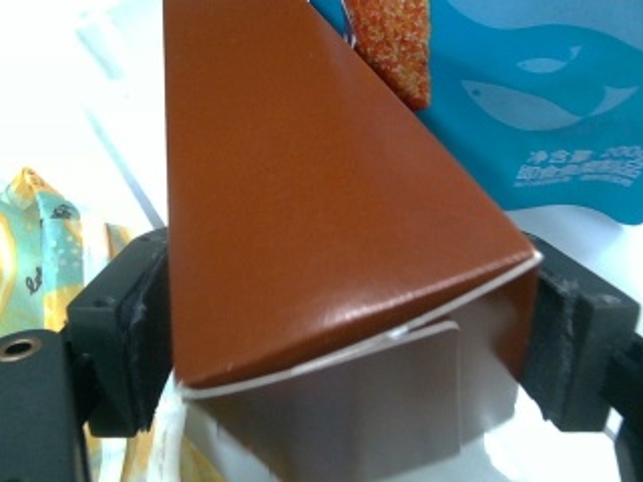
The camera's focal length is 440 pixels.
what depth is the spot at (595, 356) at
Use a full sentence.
The distance from the camera to the spot at (595, 356) is 7.0cm.
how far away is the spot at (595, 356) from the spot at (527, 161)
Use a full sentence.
The vector from the spot at (527, 161) to the spot at (595, 356) has a length of 8.5cm.
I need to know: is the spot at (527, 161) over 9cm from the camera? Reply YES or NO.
YES
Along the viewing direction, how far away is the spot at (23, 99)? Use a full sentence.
The spot at (23, 99) is at a depth of 25.1cm.
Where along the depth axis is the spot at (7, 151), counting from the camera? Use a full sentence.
The spot at (7, 151) sits 23.0cm from the camera.
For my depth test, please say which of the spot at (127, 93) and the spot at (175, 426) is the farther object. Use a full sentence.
Comparing how far the spot at (127, 93) and the spot at (175, 426) are from the camera, the farther is the spot at (127, 93).
